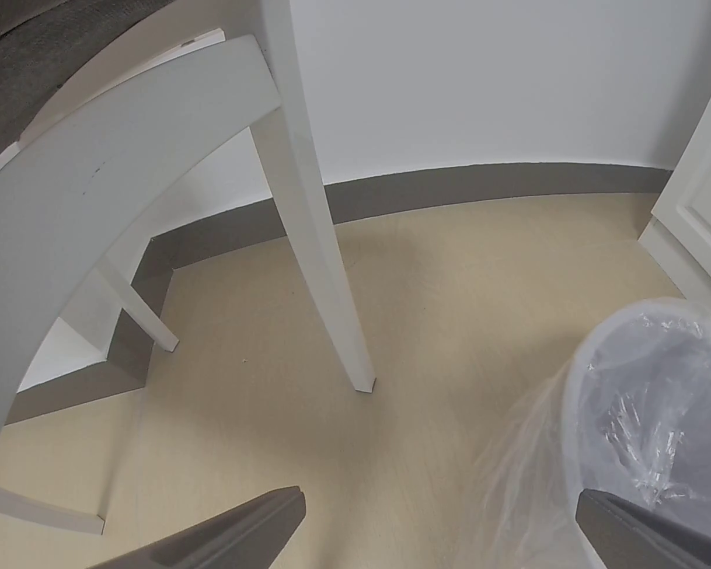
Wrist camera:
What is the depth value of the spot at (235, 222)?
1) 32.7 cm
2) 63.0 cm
2)
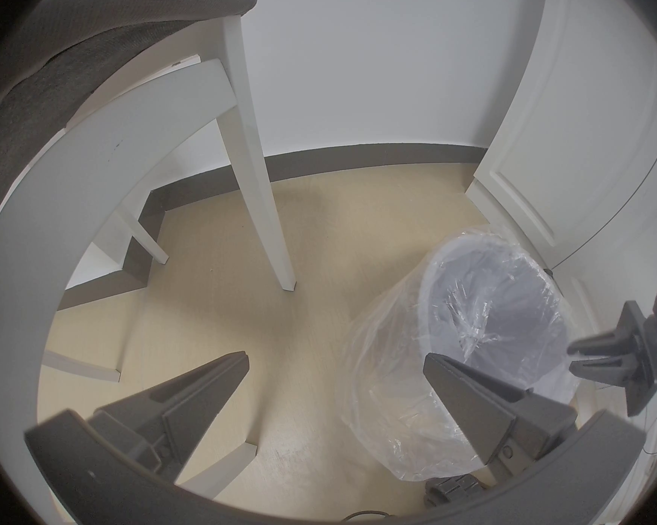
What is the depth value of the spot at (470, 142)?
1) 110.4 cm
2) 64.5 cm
2)
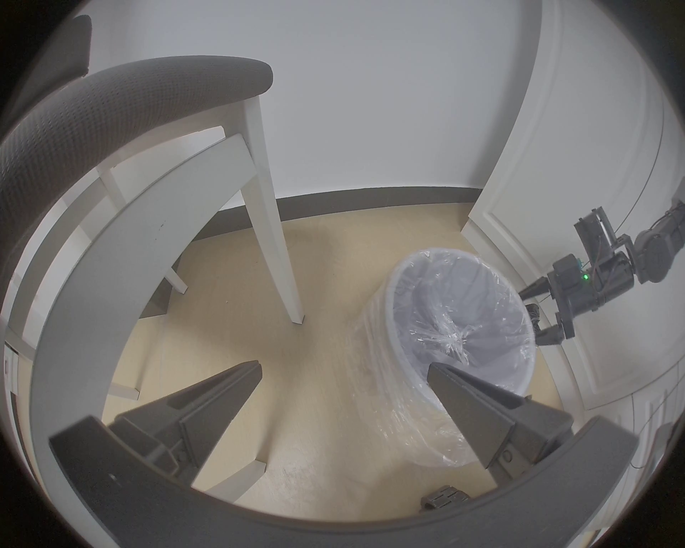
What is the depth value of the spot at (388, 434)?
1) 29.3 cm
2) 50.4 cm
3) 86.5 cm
1)
